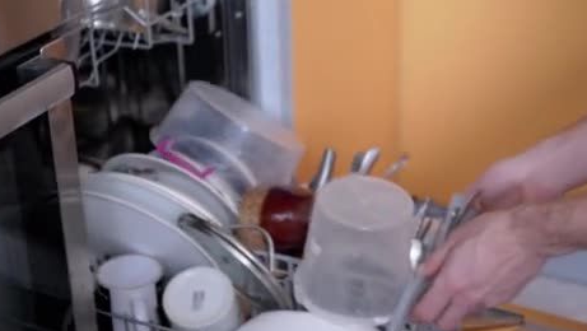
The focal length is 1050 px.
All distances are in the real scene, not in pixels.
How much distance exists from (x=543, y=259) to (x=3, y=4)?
0.56m

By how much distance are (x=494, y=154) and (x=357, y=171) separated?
505 millimetres

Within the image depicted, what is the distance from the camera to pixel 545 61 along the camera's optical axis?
5.42 ft

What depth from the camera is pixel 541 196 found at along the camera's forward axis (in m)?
1.18

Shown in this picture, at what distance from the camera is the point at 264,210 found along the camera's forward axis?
1.26m

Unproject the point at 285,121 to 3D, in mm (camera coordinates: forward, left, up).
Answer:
(1512, 11, 63)

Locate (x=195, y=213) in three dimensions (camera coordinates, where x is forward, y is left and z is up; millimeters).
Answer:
(1199, 111, -54)

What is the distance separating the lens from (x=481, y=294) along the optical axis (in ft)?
3.39

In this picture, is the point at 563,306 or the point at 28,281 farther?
the point at 563,306

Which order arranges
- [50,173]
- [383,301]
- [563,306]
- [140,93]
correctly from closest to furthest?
[50,173], [383,301], [140,93], [563,306]

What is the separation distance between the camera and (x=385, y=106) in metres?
1.76

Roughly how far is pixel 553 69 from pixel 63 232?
0.95 m

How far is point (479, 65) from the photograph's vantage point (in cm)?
170

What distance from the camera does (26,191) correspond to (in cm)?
92

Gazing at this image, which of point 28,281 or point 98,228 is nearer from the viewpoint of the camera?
point 28,281

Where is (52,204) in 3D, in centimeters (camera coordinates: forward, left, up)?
(94, 21, -3)

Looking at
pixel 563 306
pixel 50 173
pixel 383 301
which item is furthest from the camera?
pixel 563 306

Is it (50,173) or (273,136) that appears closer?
(50,173)

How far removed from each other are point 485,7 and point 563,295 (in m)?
0.49

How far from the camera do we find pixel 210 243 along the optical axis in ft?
3.85

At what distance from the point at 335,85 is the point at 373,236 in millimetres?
554

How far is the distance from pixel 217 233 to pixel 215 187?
0.45 feet

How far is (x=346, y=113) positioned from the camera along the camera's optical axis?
166cm
